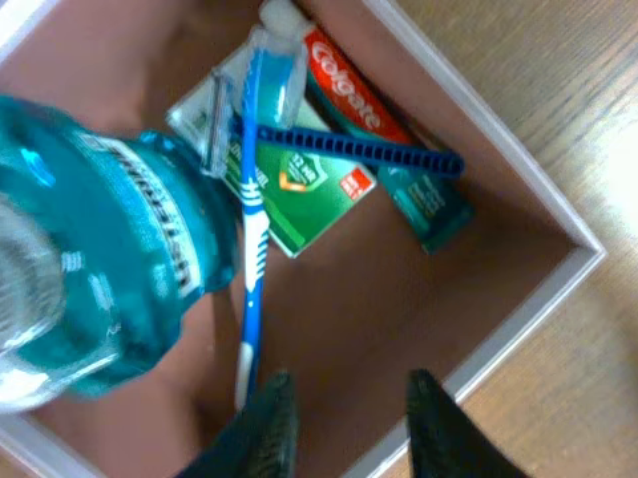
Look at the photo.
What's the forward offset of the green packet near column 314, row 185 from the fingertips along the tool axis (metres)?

0.124 m

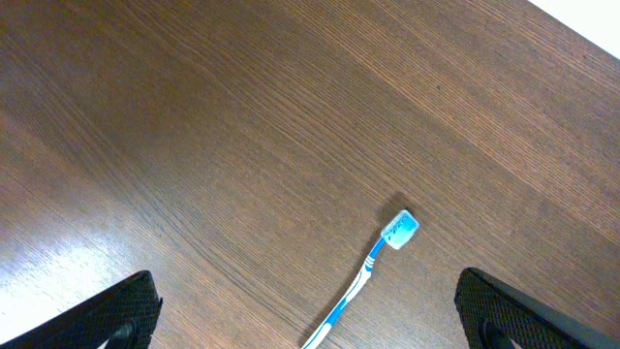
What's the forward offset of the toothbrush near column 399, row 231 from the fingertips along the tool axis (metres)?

0.187 m

